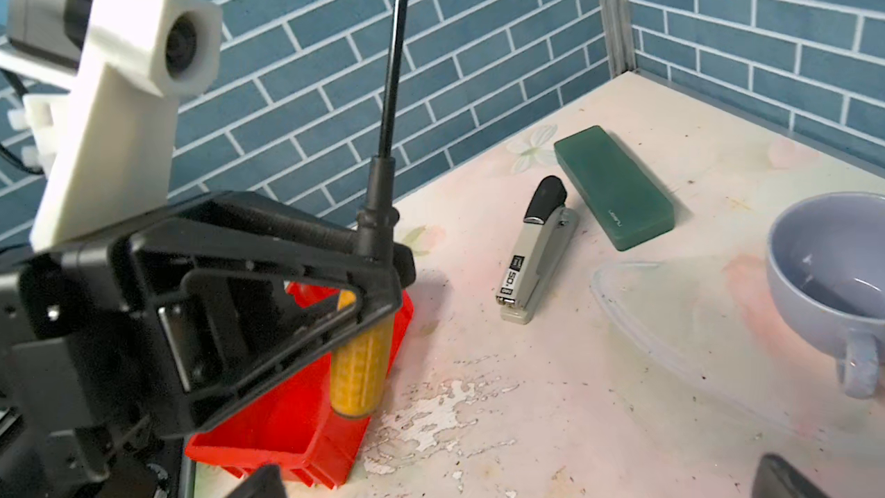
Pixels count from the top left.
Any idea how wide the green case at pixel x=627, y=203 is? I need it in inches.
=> Around 3.1 in, I'd say.
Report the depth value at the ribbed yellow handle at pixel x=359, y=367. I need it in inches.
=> The camera is 7.2 in from the ribbed yellow handle at pixel x=359, y=367.
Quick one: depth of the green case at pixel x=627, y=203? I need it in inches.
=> About 20.3 in.
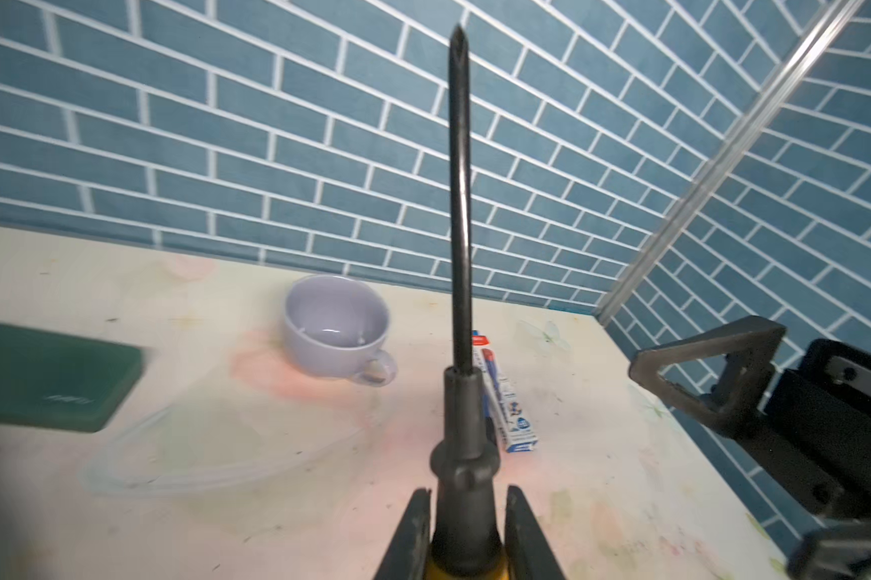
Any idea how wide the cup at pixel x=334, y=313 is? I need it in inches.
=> Around 4.3 in, I'd say.
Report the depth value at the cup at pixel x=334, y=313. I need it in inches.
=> The camera is 17.1 in from the cup at pixel x=334, y=313.
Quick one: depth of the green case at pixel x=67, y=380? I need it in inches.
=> About 10.6 in.
